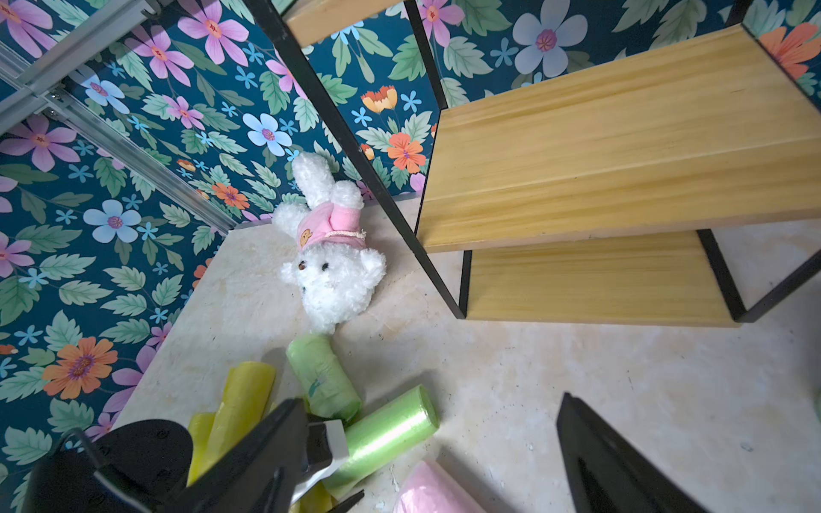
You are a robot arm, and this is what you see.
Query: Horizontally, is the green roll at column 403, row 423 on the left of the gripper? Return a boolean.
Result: True
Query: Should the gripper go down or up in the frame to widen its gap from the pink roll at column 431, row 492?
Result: up
